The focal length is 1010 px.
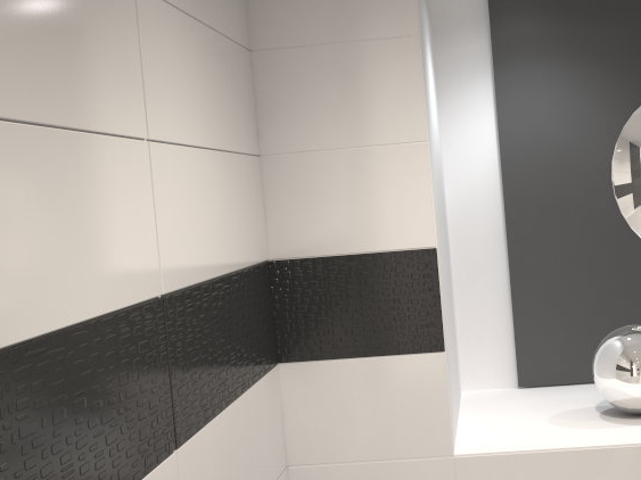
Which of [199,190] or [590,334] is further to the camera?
[590,334]

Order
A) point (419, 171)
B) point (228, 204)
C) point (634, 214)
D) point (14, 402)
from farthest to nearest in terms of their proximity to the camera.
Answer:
point (634, 214)
point (419, 171)
point (228, 204)
point (14, 402)

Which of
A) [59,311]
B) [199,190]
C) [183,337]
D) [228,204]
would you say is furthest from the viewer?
[228,204]

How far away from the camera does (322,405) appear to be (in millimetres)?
2722

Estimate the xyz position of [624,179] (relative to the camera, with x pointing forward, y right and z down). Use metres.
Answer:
(3.34, 1.03, -0.21)

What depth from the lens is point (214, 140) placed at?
7.46 ft

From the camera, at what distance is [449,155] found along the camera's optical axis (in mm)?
3471

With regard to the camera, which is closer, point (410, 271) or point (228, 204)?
point (228, 204)

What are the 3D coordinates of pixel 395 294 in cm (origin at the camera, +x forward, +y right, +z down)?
(267, 20, 14)

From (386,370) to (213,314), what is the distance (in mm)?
691

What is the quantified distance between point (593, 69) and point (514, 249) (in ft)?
2.19

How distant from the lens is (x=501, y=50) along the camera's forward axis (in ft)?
11.1

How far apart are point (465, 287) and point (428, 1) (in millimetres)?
982

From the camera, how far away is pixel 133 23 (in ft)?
5.92

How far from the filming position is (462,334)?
3.50 m

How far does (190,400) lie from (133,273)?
0.36m

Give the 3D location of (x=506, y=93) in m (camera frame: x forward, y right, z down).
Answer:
(3.40, 0.63, -0.50)

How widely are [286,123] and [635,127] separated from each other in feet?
4.31

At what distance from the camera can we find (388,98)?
2.65m

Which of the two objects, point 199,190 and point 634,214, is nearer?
point 199,190

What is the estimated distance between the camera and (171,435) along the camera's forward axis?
1.83 meters

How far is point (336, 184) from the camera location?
8.81 feet

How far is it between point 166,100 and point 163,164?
0.13 meters
